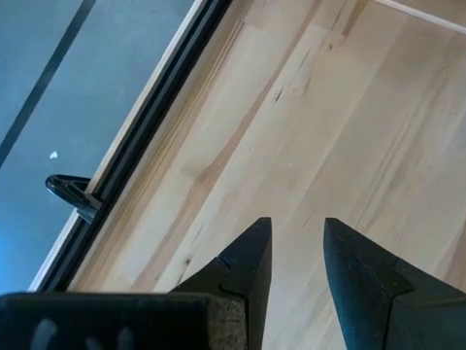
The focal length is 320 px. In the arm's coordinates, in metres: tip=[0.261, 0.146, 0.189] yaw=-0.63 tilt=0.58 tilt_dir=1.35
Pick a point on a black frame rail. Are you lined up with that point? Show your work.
Black frame rail: pixel (62, 270)
Going straight down, the gripper lands at: (337, 234)
Gap right in the image ≈ -0.303 m
Gap up in the image ≈ -0.041 m
Image right, in the arm's axes = (cos(yaw), sin(yaw)) = (cos(-0.63), sin(-0.63)) = (0.808, -0.589)
Image up, in the arm's axes = (-sin(yaw), cos(yaw)) = (0.589, 0.808)
Move = gap right · image right + gap up · image up = -0.303 · (0.808, -0.589) + (-0.041) · (0.589, 0.808) = (-0.269, 0.145) m
New position = tip + move = (0.261, 0.146) + (-0.269, 0.145) = (-0.008, 0.291) m
Length of the move = √((-0.269)² + 0.145²) = 0.306 m
Lined up (within 0.02 m)? 0.306 ≥ 0.02, so no
